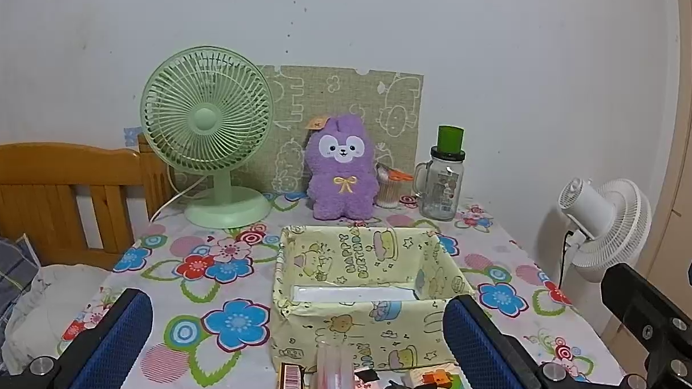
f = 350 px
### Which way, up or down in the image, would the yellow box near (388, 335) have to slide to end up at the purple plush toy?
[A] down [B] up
B

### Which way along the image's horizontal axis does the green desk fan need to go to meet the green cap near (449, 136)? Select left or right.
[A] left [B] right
B

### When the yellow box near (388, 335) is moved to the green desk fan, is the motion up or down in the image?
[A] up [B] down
A

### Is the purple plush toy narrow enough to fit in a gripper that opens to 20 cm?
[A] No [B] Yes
B

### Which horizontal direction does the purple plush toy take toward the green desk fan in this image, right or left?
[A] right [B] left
B

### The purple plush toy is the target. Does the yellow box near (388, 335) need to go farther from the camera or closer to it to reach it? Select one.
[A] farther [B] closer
A

